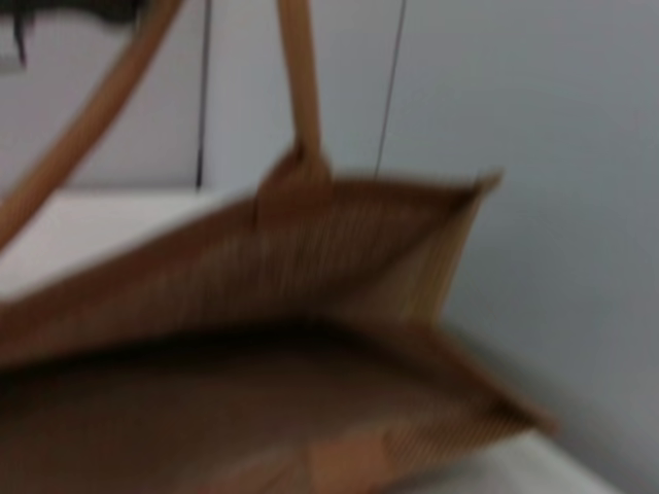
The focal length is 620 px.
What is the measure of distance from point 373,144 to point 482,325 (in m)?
0.20

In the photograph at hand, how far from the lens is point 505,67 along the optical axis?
44.6cm

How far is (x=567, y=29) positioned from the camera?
1.327ft

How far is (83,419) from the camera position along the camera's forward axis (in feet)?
0.99

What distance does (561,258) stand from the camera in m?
0.42

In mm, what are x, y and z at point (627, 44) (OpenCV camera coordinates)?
(173, -121, 374)

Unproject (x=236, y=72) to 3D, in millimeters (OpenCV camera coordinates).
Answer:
(-124, -219, 778)

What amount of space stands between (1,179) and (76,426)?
1.839ft

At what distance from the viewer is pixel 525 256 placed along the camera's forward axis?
0.44m

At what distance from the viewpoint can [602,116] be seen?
391 mm

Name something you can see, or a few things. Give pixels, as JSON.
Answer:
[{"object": "open bag", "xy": [310, 341]}]

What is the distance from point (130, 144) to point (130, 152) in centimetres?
1.1

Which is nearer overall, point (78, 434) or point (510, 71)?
point (78, 434)

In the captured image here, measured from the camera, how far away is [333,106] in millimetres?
618

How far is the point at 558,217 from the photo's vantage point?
416 mm

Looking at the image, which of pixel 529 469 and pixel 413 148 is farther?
pixel 413 148

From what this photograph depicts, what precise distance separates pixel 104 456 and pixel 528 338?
290 millimetres
